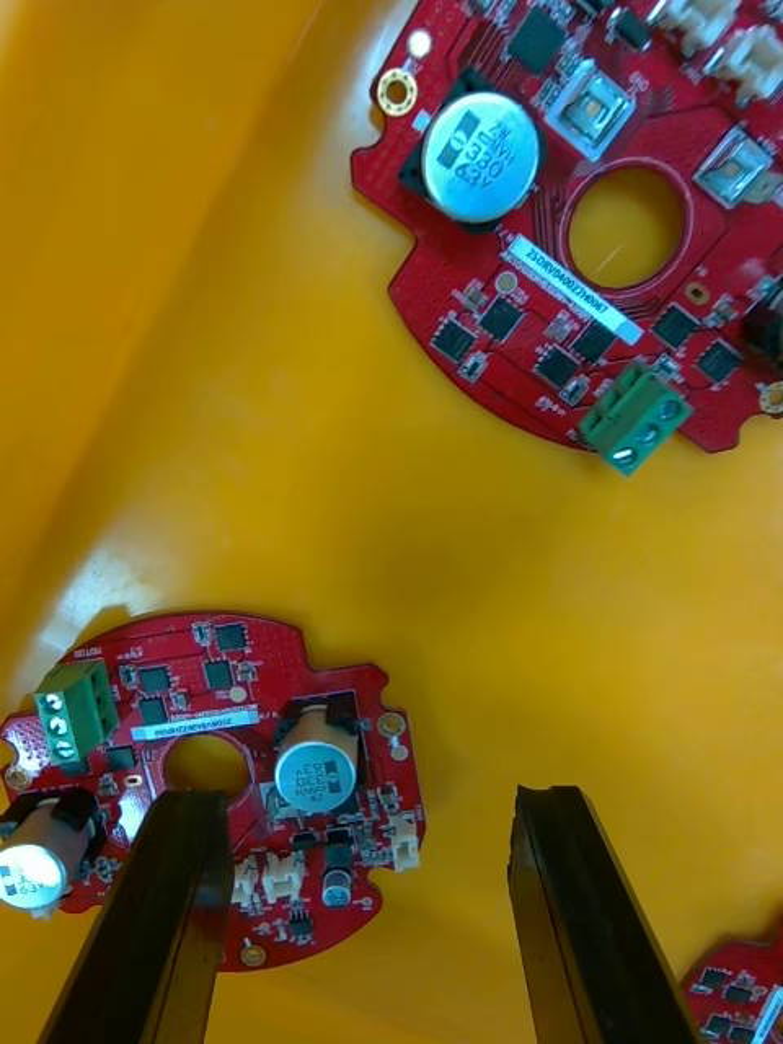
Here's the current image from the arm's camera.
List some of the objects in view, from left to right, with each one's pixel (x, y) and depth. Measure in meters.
red circuit board: [234, 679]; 0.137 m
red circuit board: [488, 327]; 0.112 m

